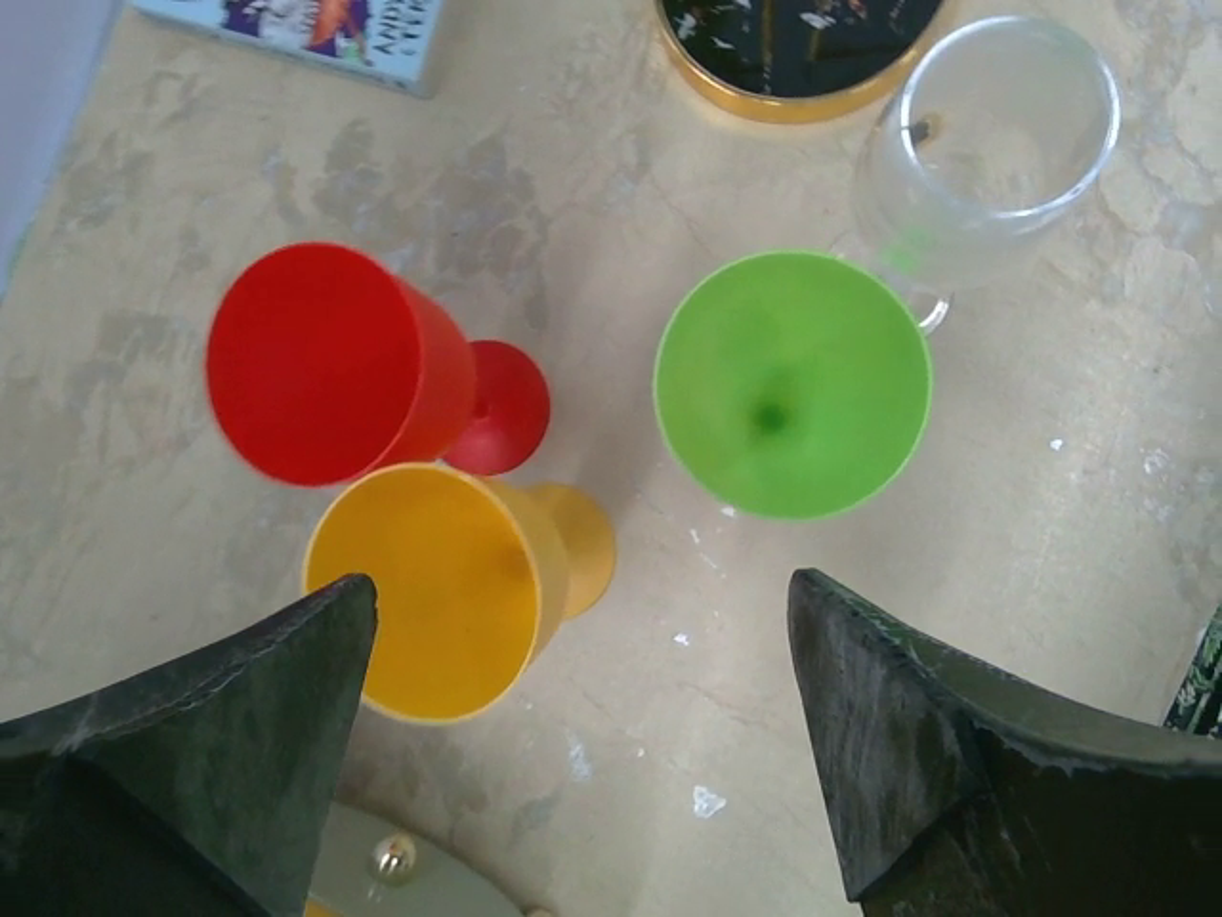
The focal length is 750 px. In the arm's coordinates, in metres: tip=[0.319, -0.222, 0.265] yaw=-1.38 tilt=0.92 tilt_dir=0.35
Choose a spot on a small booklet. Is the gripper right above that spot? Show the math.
Small booklet: pixel (379, 39)
Going straight down, the gripper lands at: (694, 547)
Offset right in the image ~ -0.171 m
Offset up in the image ~ 0.282 m
Image right, in the arm's axes = (cos(yaw), sin(yaw)) = (cos(-1.38), sin(-1.38)) = (0.190, -0.982)
Image up, in the arm's axes = (-sin(yaw), cos(yaw)) = (0.982, 0.190)
Move = offset right * image right + offset up * image up = -0.171 * (0.190, -0.982) + 0.282 * (0.982, 0.190) = (0.244, 0.222) m
Target = tip + move = (0.319, -0.222) + (0.244, 0.222) = (0.563, 0.000) m
Distance to move = sqrt(0.244**2 + 0.222**2) = 0.330 m
Lined up (within 0.02 m)? 0.330 >= 0.02, so no
